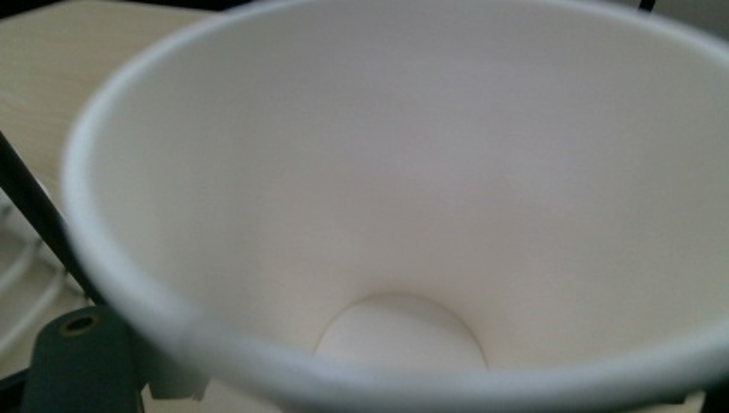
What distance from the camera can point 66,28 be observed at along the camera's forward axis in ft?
1.416

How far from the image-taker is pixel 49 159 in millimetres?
237

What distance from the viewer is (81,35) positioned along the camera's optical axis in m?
0.413

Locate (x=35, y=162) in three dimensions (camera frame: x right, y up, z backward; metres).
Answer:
(-0.208, 0.027, -0.235)

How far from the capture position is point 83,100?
29.6cm

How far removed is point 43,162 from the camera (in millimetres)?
234

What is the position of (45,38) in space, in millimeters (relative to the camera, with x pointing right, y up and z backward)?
(-349, 184, -408)

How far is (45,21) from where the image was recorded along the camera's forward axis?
453 mm

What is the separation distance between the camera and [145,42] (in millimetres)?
390

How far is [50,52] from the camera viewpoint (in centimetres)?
37.8

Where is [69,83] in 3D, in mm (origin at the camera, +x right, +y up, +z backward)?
(-254, 106, -320)

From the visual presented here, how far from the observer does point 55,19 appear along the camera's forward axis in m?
0.459
